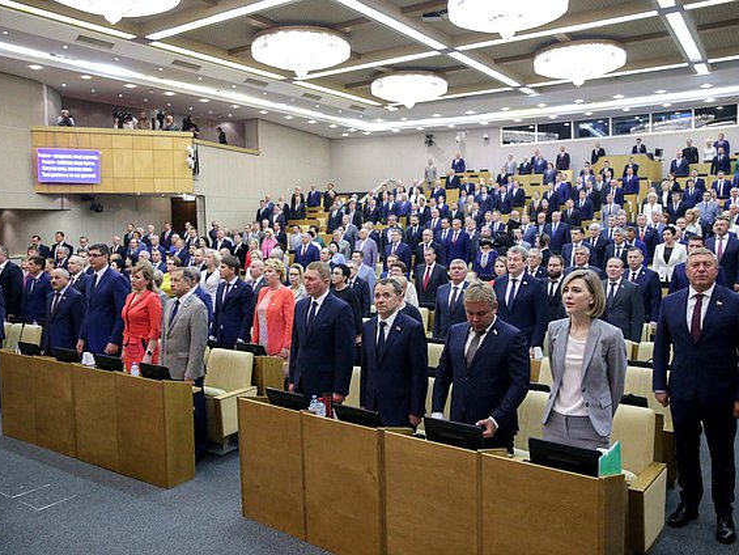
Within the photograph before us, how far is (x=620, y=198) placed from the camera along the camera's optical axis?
12301 mm

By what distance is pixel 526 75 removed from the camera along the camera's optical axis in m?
13.9

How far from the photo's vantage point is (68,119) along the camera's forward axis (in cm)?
1368

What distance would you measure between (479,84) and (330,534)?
43.9 ft

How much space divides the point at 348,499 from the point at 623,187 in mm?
12623

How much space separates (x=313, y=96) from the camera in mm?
15134

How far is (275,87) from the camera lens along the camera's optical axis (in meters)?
14.1

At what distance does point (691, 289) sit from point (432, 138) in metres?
18.0

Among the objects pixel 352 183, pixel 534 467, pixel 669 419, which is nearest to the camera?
pixel 534 467

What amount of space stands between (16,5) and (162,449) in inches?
311

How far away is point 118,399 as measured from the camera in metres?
4.26

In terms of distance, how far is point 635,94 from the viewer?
1546 centimetres

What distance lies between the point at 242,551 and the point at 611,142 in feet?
58.9

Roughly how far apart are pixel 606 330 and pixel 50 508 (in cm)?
353

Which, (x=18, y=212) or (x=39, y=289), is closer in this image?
(x=39, y=289)

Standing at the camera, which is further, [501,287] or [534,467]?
[501,287]

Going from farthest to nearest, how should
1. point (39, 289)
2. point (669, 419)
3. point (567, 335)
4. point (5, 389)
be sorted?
point (39, 289)
point (5, 389)
point (669, 419)
point (567, 335)

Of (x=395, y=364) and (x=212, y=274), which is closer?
(x=395, y=364)

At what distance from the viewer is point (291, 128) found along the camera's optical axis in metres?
19.8

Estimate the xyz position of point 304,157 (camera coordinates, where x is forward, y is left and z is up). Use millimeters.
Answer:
(20527, 2223, 4063)

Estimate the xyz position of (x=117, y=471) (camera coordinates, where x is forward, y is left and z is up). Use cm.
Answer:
(437, 183, -141)

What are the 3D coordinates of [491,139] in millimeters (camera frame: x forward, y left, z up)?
(19806, -3959, 4496)

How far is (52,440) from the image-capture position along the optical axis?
4870 mm
